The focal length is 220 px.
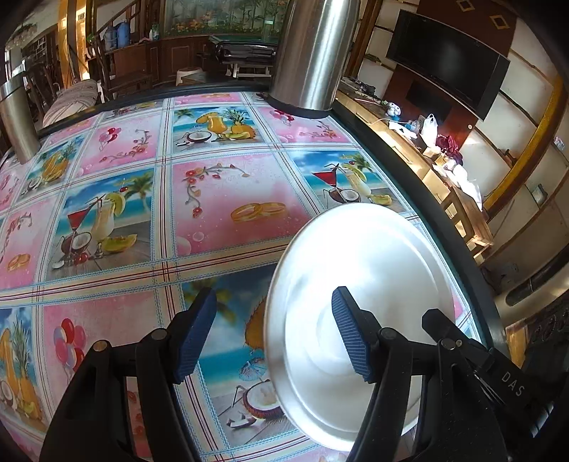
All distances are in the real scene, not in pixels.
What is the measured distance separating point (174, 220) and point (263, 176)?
108mm

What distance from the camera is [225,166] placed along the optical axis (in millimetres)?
240

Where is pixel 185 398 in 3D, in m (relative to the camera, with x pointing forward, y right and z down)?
(0.106, -0.058, 0.110)

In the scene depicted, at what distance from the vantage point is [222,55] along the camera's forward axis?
1.22 metres

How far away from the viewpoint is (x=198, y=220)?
0.624 ft

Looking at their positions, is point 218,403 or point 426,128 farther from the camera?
point 426,128

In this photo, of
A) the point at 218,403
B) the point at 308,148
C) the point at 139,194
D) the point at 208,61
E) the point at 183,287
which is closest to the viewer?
the point at 218,403

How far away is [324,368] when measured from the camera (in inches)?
4.63

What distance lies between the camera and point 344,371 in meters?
0.12

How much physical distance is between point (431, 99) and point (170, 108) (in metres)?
2.31

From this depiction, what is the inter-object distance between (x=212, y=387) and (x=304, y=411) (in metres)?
0.07

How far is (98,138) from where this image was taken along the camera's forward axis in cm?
24.5

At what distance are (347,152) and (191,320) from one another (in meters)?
0.31

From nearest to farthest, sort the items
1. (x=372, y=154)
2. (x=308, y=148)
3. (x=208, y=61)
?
1. (x=308, y=148)
2. (x=372, y=154)
3. (x=208, y=61)

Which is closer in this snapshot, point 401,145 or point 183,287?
point 183,287

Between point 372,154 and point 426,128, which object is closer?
point 372,154

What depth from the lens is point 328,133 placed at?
13.17 inches

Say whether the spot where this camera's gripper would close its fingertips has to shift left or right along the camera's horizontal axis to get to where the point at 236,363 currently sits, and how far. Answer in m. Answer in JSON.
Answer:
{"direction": "left", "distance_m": 0.025}

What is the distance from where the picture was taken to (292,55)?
0.916ft

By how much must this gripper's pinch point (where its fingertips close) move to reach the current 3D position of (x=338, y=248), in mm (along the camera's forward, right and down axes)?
(12, 44, -24)

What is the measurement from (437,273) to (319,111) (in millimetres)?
339

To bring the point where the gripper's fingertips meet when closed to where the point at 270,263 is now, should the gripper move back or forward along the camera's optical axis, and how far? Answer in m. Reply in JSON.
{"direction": "forward", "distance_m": 0.047}

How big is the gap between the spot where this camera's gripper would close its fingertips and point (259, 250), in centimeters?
5.7

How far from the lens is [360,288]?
0.16 m

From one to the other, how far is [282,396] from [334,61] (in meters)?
0.43

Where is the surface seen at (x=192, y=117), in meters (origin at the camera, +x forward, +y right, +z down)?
(0.298, -0.129, -0.184)

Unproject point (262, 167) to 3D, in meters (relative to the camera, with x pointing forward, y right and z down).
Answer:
(0.249, -0.012, -0.077)
